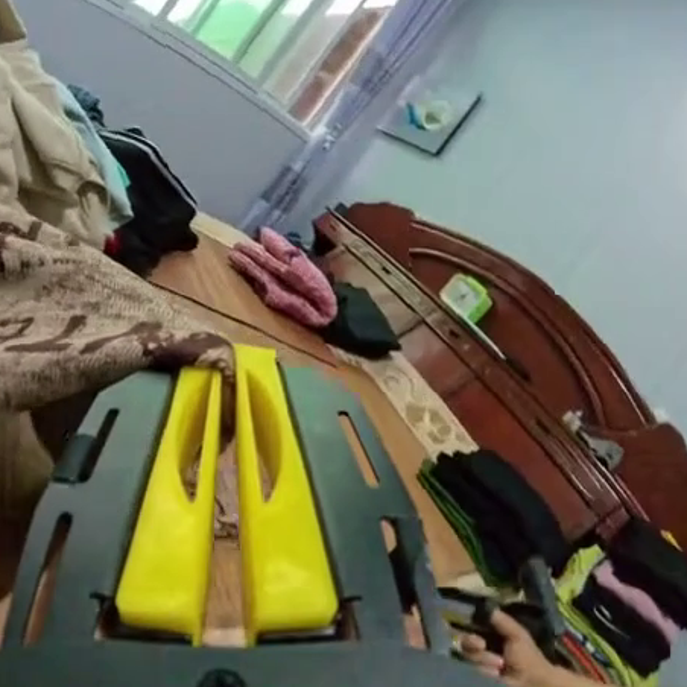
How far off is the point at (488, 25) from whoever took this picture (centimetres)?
267 cm.
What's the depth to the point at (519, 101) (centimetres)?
237 cm.
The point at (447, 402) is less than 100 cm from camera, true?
No.
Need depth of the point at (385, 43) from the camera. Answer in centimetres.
284 cm.
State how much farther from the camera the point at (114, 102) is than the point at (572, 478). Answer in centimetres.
69 cm.
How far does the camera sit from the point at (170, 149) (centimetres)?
249 cm.
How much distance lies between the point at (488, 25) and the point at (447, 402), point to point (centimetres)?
281 cm.
